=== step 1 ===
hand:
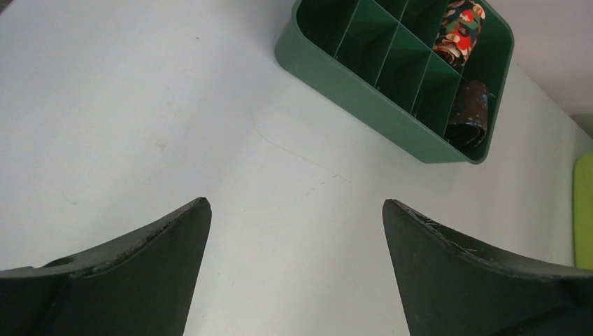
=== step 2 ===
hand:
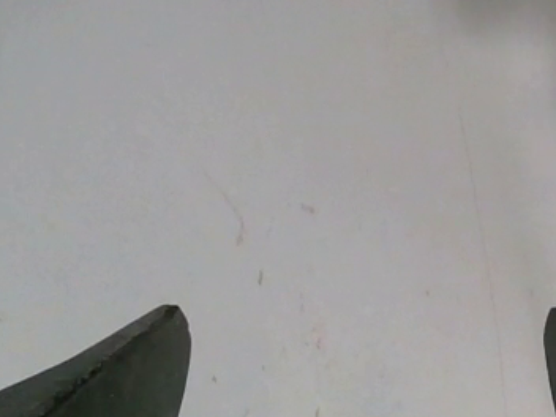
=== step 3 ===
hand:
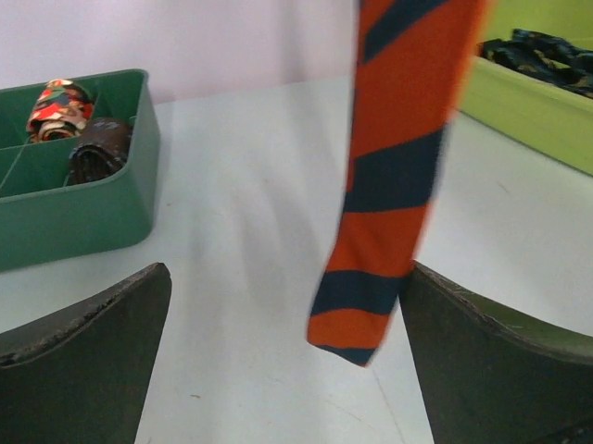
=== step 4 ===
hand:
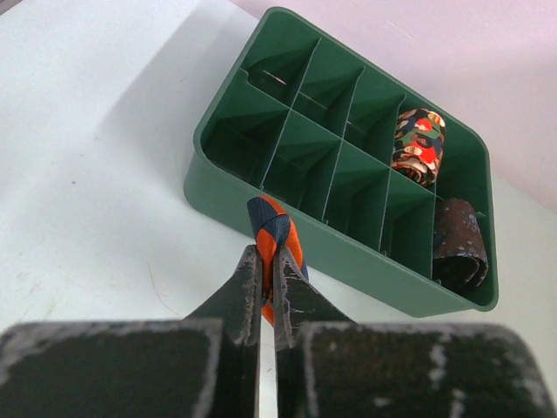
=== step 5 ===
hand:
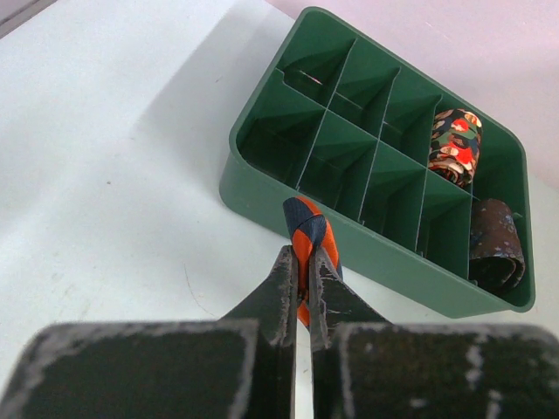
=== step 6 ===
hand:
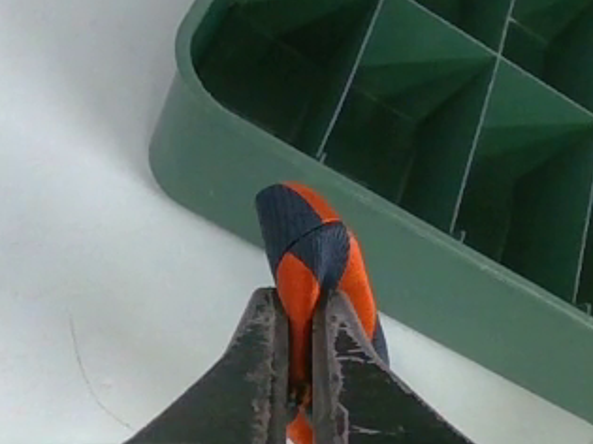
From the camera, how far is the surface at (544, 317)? 30.3cm
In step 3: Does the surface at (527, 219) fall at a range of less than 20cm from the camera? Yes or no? no
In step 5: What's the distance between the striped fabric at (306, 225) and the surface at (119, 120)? 27.4cm
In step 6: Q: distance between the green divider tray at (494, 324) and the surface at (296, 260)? 21.3cm
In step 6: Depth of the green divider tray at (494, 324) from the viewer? 32.5cm
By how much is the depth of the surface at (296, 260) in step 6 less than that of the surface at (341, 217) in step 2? 16.4cm
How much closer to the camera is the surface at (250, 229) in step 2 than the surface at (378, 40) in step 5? 23.7cm
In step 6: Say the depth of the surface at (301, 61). 39.9cm
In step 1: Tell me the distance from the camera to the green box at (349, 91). 35.2cm
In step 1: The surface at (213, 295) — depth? 31.6cm
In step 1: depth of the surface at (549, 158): 60.0cm
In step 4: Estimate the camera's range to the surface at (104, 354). 3.2cm
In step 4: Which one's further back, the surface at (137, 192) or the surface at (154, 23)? the surface at (154, 23)
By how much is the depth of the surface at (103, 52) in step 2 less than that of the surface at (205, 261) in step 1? 8.2cm
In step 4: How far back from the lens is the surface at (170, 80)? 39.7cm
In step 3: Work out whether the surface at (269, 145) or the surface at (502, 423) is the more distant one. the surface at (269, 145)
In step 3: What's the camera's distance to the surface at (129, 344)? 11.1cm
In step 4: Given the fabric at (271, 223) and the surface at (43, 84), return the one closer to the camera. the fabric at (271, 223)
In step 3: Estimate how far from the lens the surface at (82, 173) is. 34.1cm
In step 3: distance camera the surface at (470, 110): 48.6cm
